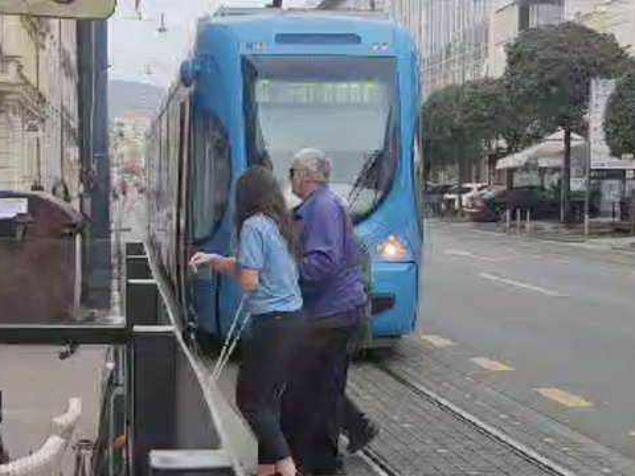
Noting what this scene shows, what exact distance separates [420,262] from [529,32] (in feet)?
91.4

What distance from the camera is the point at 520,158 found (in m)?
42.5

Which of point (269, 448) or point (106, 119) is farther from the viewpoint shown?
point (106, 119)

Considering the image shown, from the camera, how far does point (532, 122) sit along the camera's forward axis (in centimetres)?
3752

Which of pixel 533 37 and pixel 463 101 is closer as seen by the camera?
pixel 533 37

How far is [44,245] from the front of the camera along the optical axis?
8930mm

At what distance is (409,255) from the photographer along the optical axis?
10233mm

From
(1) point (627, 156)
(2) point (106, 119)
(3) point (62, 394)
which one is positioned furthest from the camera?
(1) point (627, 156)

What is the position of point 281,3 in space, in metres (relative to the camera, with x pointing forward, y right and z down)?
(17.87, -0.58, -3.73)

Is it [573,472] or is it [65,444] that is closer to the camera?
[65,444]

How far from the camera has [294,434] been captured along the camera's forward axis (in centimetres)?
635

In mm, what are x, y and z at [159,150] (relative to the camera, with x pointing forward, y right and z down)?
(18896, -2665, -1483)

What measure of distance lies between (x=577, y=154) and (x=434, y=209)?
1360 cm

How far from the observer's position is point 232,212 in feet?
32.8

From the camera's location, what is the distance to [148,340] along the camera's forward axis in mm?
4120

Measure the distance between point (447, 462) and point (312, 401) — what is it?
121cm

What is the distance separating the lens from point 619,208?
39402 millimetres

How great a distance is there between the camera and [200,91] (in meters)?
10.5

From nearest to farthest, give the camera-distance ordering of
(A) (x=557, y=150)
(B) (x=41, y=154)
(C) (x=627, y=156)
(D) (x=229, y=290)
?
(D) (x=229, y=290) → (C) (x=627, y=156) → (A) (x=557, y=150) → (B) (x=41, y=154)

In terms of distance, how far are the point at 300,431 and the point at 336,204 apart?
4.26ft

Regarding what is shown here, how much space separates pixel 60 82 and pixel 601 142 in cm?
3937

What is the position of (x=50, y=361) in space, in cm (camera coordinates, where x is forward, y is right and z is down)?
(674, -161, 75)

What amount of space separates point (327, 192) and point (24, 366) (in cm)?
223
